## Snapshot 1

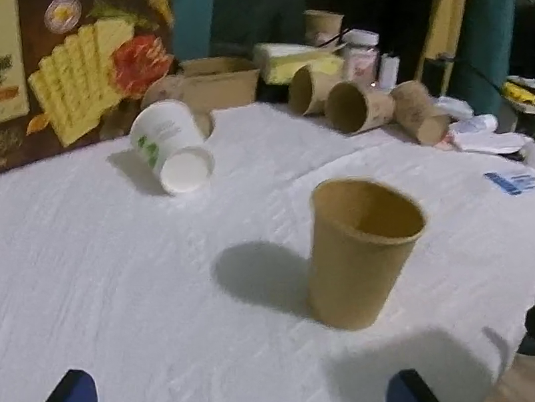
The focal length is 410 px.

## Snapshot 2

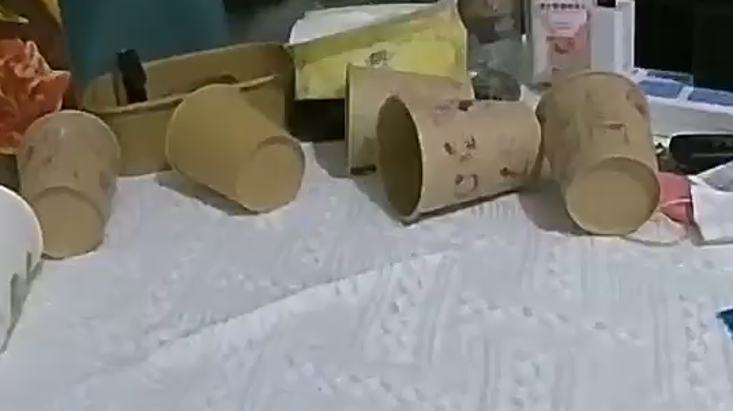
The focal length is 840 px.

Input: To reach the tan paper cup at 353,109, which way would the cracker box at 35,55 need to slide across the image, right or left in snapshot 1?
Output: right
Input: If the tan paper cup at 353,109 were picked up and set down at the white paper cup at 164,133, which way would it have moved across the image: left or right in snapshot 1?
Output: left
